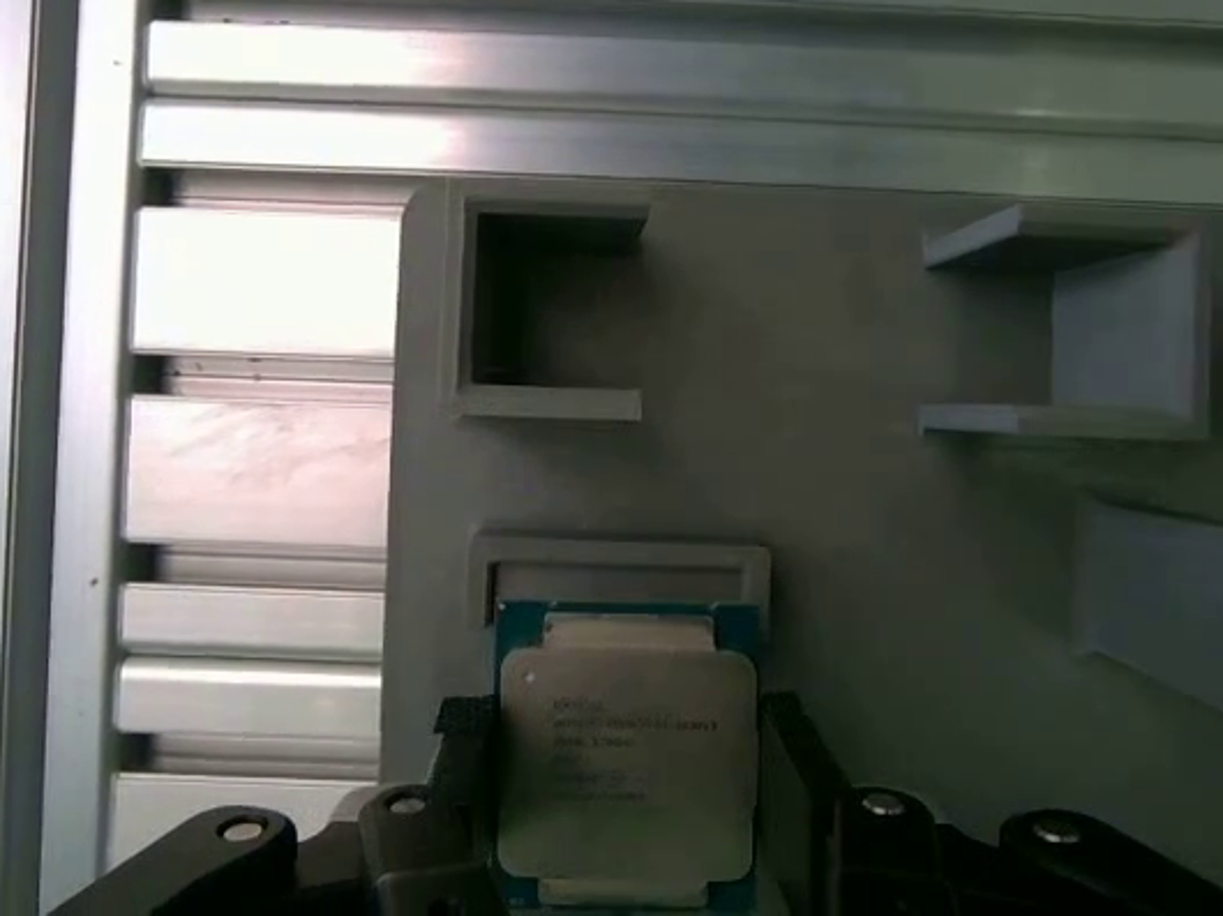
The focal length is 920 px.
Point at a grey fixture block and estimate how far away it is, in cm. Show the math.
Location: (1131, 310)
Edges: (1062, 437), (1069, 209)
Span in the image = sqrt((1069 - 1062)**2 + (437 - 209)**2) = 228 px
Real span ~ 3.8 cm
Depth = focal length * real span / span in the image = 920 * 3.8 / 228 = 15.3 cm
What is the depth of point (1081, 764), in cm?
18.7
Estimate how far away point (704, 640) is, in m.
0.153
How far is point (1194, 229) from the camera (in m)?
0.149
